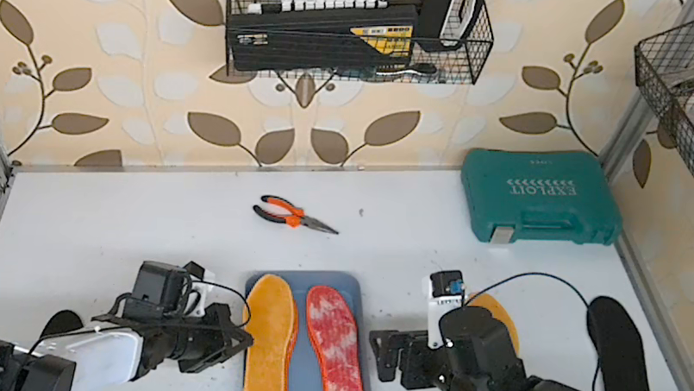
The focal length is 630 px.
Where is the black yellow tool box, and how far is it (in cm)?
(262, 37), 84.0 cm
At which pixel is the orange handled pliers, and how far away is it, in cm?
(293, 217), 114.4 cm
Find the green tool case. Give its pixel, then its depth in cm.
(510, 194), 113.4 cm
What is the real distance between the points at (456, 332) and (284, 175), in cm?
64.8
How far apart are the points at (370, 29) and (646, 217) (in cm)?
70.5
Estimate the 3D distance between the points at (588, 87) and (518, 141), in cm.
15.0
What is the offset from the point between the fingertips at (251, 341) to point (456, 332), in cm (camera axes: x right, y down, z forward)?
21.9, -5.7, -27.9
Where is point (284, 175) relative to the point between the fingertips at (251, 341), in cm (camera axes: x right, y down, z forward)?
5.8, -27.2, 31.1
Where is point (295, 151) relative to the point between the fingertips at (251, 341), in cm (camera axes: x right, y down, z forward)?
8.0, -31.9, 30.3
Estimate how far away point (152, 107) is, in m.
1.15
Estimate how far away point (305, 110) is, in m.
1.16
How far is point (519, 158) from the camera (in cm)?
118.1
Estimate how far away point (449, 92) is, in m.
1.13
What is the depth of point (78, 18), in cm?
101.3
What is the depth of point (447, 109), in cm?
115.9
